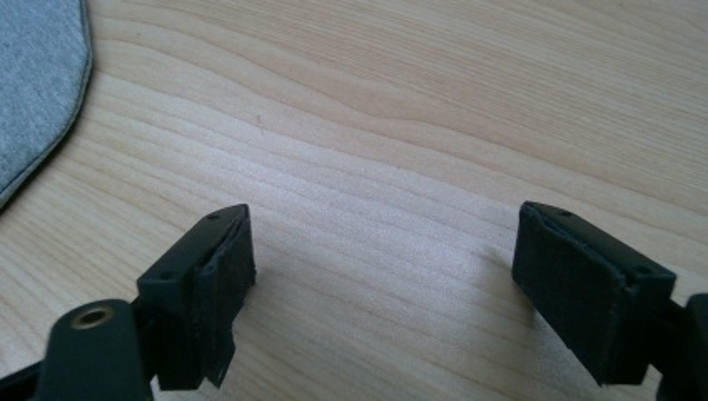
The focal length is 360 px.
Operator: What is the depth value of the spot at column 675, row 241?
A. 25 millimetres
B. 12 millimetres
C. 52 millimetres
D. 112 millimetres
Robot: D
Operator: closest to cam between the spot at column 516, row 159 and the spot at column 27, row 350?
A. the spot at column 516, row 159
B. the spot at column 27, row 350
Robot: B
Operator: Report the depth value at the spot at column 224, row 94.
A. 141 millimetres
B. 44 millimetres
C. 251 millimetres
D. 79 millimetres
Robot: A
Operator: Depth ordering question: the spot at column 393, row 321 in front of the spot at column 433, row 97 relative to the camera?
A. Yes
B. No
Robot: A
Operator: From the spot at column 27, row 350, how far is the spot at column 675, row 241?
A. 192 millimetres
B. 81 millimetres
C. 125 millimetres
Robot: A
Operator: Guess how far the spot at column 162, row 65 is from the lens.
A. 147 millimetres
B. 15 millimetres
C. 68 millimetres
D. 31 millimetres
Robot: A
